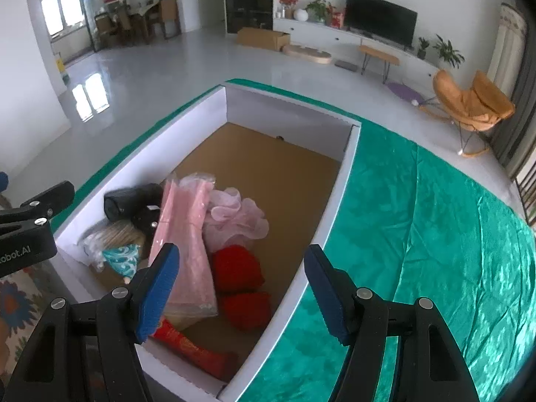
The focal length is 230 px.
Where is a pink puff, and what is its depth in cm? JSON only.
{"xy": [238, 216], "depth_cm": 28.8}
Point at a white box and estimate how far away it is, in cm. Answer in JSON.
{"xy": [328, 223], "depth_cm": 23.6}
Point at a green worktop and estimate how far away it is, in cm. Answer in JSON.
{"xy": [427, 238], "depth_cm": 30.9}
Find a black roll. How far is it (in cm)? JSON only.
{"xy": [128, 202], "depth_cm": 28.8}
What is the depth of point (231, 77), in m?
1.890
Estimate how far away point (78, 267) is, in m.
0.246
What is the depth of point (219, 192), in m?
0.296
